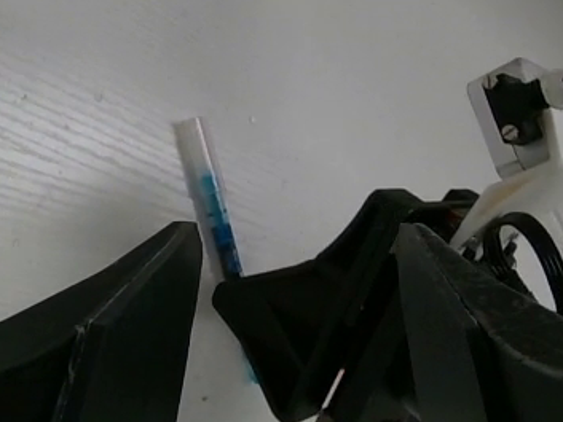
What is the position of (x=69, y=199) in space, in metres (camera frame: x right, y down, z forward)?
(-0.091, -0.005, 0.276)

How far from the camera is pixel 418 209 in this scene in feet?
0.693

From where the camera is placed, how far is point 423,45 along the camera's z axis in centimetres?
46.6

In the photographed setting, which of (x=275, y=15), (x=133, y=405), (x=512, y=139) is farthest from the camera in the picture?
(x=275, y=15)

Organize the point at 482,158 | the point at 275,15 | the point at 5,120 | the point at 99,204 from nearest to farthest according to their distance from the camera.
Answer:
the point at 5,120 < the point at 99,204 < the point at 275,15 < the point at 482,158

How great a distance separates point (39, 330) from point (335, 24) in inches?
13.82

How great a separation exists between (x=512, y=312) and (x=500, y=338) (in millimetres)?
12

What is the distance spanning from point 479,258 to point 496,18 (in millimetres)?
414

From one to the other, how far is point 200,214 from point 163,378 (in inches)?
8.04

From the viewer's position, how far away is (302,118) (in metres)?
0.374

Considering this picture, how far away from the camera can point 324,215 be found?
379 millimetres

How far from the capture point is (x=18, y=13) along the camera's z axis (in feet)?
0.879

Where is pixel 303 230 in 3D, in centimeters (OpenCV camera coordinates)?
(1.3, 1.1, 36.7)

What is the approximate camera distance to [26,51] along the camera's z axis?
26.9 centimetres

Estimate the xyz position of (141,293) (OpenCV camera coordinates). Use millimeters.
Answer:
(-23, 13, 104)

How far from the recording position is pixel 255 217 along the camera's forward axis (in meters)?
0.344

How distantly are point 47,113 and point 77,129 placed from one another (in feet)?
0.047

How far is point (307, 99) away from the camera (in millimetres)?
378

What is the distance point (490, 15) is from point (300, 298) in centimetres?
39.8

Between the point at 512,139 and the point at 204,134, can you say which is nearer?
the point at 512,139

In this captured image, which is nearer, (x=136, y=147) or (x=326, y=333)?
(x=326, y=333)

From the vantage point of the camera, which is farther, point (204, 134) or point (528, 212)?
point (204, 134)

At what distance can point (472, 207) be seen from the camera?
209mm
